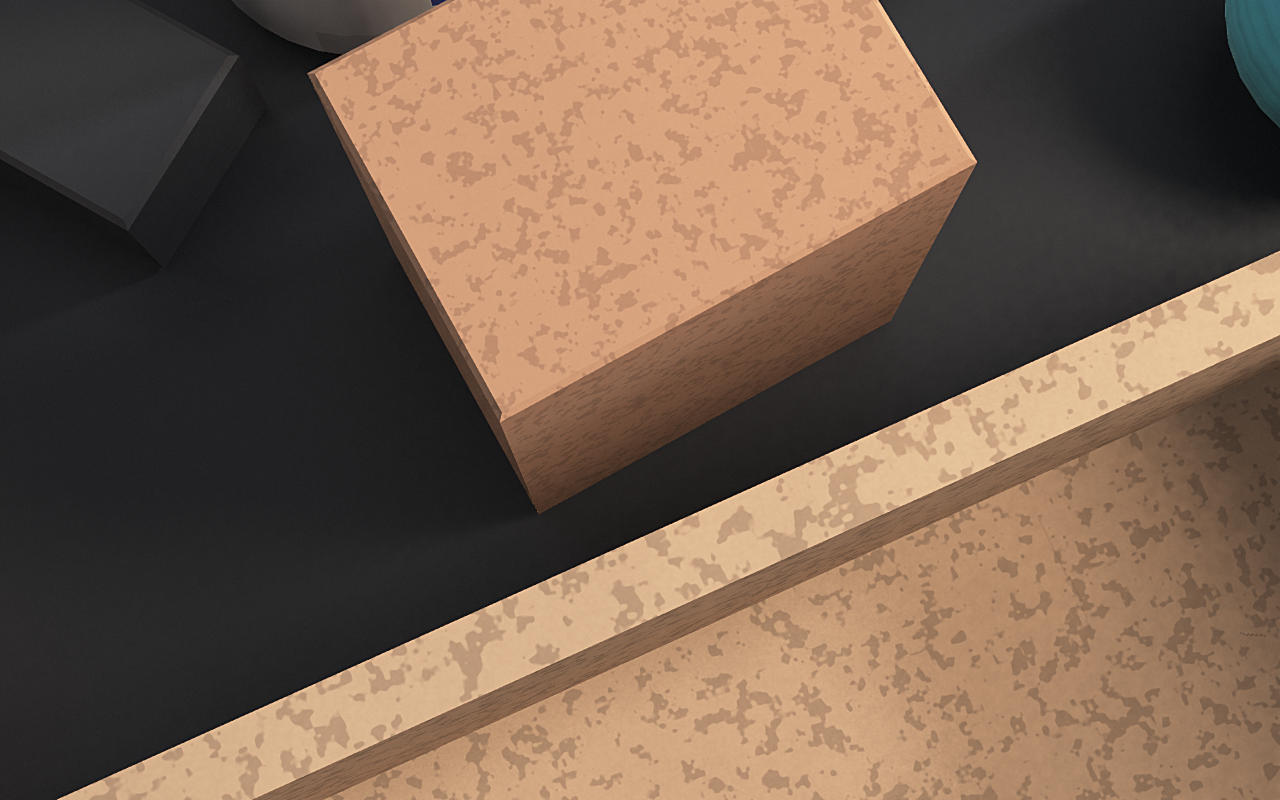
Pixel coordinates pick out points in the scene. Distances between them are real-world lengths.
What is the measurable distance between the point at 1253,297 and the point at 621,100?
88 millimetres

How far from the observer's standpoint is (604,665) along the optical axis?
308mm

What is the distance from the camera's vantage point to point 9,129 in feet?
1.044

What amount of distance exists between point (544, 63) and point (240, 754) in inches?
3.77

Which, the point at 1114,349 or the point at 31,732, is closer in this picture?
the point at 1114,349

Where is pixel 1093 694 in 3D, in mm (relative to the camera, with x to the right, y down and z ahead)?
(74, 48, 325)

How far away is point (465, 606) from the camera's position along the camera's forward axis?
0.331 metres

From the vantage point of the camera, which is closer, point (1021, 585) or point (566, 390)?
point (566, 390)

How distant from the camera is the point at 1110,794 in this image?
1.057ft

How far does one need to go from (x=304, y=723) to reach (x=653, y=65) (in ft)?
0.310

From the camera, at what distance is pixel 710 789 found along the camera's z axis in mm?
322

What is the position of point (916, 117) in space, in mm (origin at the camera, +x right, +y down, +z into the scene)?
(35, -36, 251)

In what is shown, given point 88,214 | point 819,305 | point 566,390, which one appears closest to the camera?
point 566,390

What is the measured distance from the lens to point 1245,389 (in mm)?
334

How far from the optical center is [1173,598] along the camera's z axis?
0.328m

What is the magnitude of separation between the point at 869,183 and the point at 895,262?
4.0 cm

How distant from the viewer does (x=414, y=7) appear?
0.326m

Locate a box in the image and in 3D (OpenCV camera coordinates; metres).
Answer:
(644, 203), at (0.001, -0.025, 0.249)
